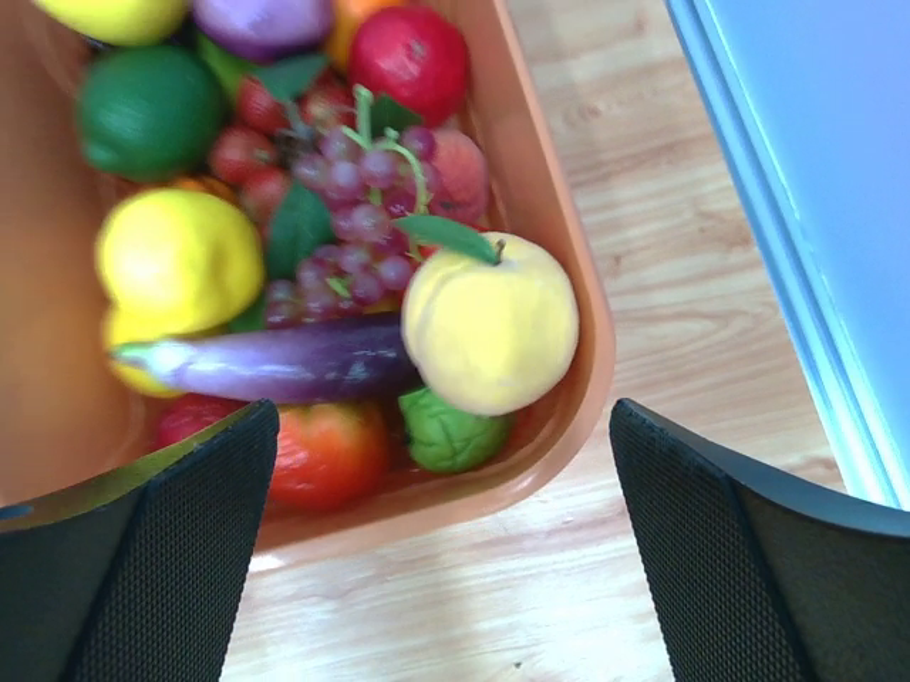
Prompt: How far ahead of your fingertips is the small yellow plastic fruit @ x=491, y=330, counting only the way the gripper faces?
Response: 6 cm

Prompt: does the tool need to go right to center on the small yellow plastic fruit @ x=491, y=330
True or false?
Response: true

